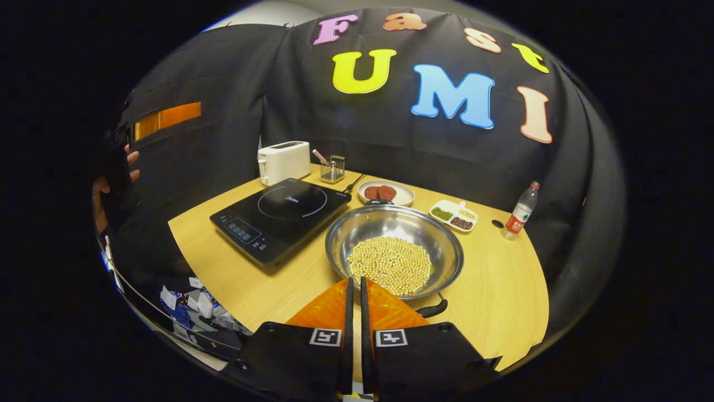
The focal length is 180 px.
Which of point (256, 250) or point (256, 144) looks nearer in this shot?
point (256, 250)

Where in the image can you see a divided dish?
(456,215)

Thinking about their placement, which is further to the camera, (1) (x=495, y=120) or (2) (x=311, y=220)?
(1) (x=495, y=120)

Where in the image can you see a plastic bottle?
(519,212)

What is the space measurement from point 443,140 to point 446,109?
0.533ft

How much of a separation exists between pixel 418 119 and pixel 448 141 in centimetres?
16.6

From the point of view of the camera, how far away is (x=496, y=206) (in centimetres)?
64.8

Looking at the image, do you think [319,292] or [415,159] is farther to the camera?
[415,159]

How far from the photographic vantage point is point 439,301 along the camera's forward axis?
0.889 feet

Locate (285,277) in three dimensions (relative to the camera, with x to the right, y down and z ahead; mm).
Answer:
(-138, 156, 296)

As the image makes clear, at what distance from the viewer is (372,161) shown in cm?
83.6

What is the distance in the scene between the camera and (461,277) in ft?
1.075

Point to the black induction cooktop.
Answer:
(281, 215)

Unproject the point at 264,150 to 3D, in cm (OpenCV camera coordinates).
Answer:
(-34.2, -22.7, 56.4)

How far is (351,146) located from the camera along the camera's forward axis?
842 millimetres

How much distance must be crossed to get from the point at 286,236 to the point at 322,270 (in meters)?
0.105

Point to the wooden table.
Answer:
[502, 301]

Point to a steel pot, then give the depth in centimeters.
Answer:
(393,245), 39.3 centimeters

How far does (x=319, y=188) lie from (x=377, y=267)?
327 millimetres

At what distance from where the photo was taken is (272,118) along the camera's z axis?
87.1cm

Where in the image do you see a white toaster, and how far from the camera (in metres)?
(283, 161), 0.595 metres

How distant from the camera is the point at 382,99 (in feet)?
2.202

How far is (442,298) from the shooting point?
261 mm
